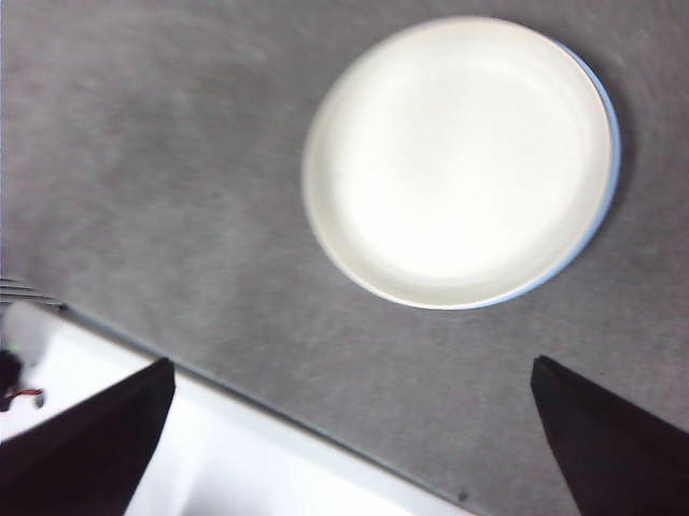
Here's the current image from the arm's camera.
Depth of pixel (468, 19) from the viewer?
35.2 cm

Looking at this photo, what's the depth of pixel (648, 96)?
31.1 cm

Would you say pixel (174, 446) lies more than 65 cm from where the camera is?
nope

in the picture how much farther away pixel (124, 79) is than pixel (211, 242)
7.7 cm

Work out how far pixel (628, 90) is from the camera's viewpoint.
31.7 cm

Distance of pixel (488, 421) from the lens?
32.3 cm

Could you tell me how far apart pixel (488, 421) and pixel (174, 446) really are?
27.0 cm

